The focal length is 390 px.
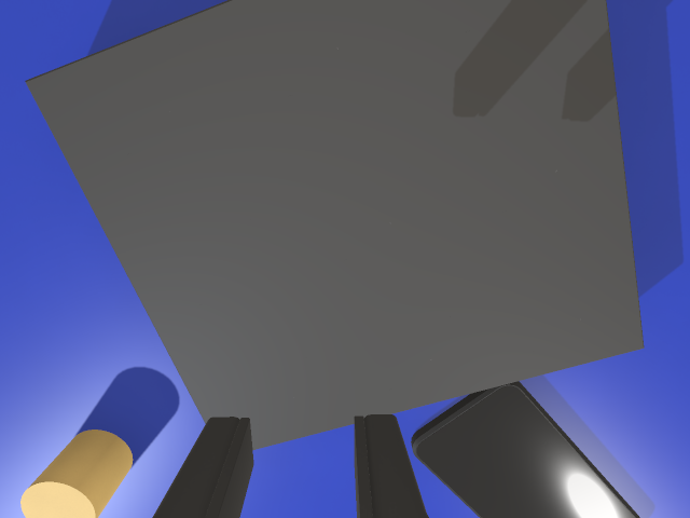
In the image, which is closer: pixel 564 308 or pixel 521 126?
pixel 521 126

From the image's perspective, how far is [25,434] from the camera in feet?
0.719

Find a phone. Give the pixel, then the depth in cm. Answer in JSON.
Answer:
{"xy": [513, 460], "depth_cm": 21.0}

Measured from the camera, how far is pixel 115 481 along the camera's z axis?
207 mm

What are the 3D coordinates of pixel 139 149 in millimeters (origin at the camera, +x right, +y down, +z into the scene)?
(-77, -41, 146)

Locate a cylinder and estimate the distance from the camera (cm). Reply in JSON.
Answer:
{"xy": [80, 478], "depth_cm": 19.0}

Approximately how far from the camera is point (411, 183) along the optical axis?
5.84 inches

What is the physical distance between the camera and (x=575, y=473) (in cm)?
21.2

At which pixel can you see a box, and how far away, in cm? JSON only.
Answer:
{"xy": [360, 199], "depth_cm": 15.0}

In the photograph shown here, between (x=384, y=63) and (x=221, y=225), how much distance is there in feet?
0.281

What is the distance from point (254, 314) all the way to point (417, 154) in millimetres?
93

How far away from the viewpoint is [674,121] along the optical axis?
16.5cm

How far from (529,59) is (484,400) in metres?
0.156

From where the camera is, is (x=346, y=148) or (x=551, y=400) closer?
(x=346, y=148)

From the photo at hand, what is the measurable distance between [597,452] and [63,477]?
0.922ft

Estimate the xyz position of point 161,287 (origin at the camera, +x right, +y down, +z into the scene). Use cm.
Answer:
(-7.7, 1.2, 16.3)

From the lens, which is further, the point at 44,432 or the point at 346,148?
the point at 44,432

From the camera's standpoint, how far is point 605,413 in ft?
0.689

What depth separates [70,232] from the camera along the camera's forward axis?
183 mm

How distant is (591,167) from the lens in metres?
0.146
